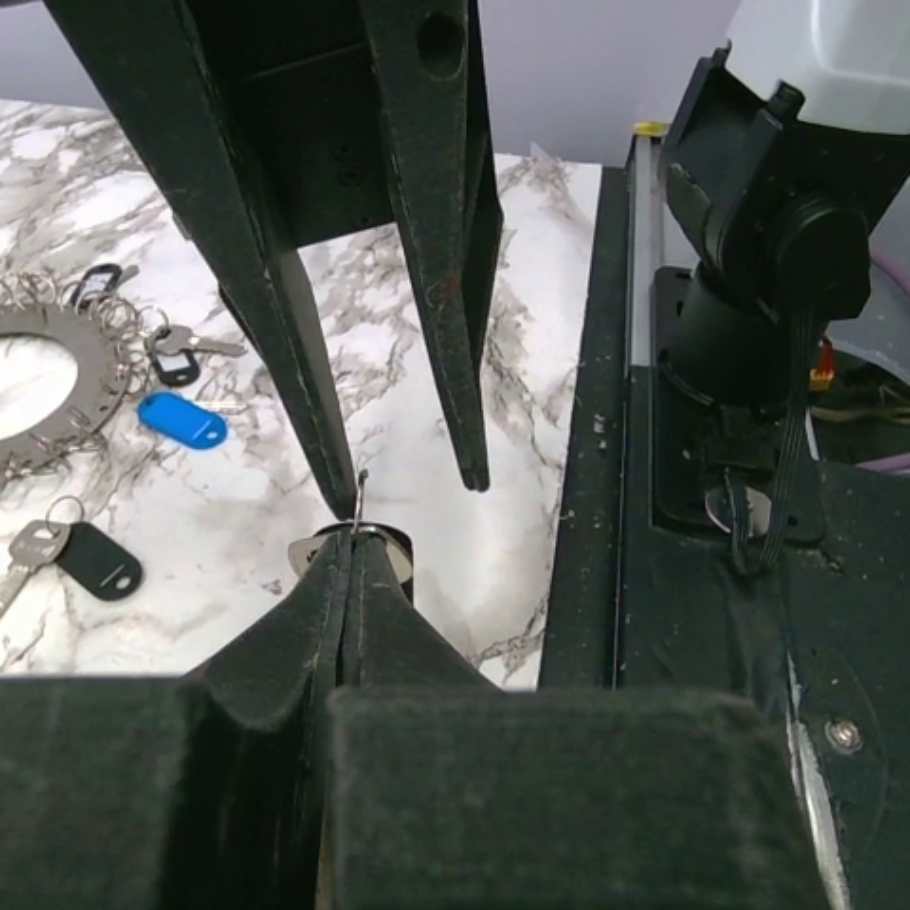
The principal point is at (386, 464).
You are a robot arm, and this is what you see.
how far away is the blue tag from the gripper's fingertips in x, y and z? use centimetres and camera axes x right, y down, z forward, measuring from the fingertips.
(-10.2, -4.4, 21.3)
